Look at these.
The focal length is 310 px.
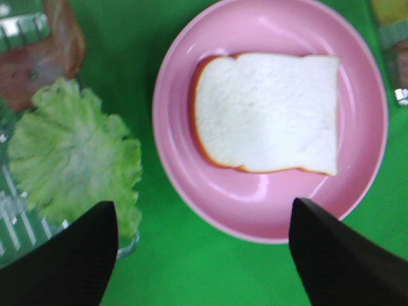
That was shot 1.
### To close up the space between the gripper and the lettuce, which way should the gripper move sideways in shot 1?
left

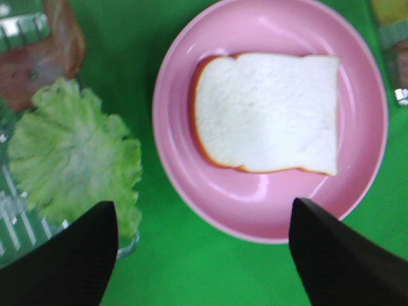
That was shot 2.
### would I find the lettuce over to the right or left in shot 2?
left

